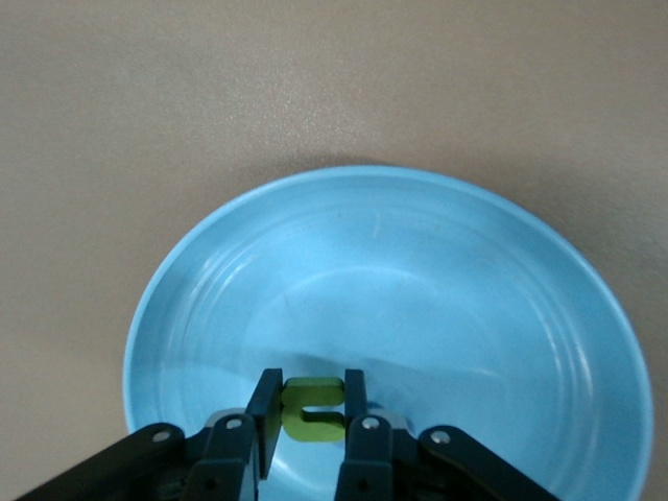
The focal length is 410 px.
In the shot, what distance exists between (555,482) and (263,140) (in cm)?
18.2

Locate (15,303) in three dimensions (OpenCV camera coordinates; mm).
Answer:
(-158, 24, 196)

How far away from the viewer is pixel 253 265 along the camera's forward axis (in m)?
0.163

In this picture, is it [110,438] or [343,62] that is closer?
[343,62]

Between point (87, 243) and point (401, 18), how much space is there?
16.4 cm

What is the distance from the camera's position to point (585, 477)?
156 millimetres

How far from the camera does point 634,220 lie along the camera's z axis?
0.150m

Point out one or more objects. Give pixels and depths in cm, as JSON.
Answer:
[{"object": "blue plate", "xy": [209, 302], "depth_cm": 16.7}]

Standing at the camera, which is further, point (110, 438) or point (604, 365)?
point (110, 438)

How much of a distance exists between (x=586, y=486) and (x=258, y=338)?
0.143 m

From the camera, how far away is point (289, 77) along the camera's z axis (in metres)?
0.156

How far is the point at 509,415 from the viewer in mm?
166

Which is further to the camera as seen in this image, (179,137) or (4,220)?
(4,220)

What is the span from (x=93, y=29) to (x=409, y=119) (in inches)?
5.21

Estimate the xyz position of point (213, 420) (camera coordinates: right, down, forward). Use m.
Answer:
(-0.039, 0.053, 0.128)

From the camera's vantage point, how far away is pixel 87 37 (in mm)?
163

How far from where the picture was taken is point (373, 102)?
15.4cm

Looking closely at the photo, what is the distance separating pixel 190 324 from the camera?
17.0 centimetres
